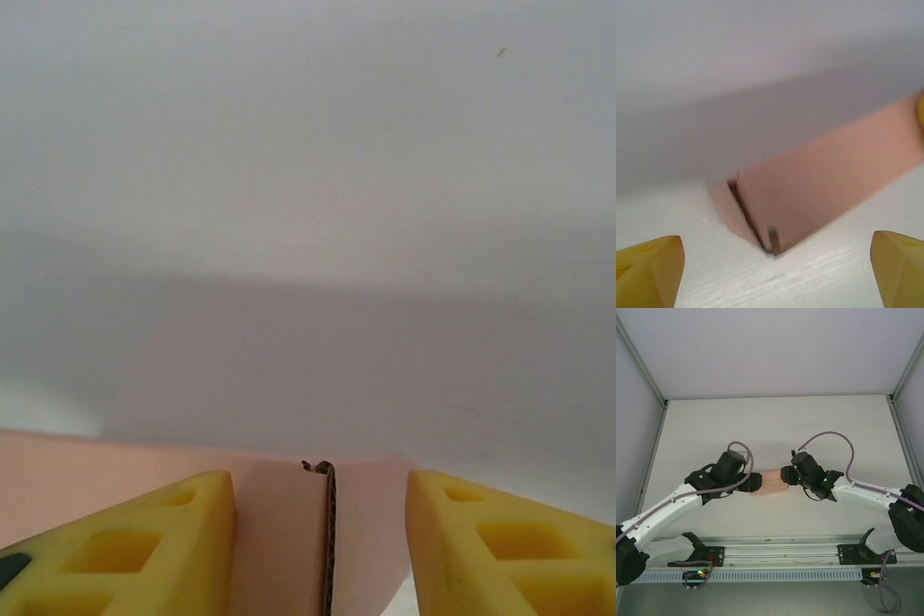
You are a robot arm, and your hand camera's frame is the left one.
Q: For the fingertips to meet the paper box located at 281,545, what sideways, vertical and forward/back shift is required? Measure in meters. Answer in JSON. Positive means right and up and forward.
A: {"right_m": -0.007, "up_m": -0.005, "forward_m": -0.007}
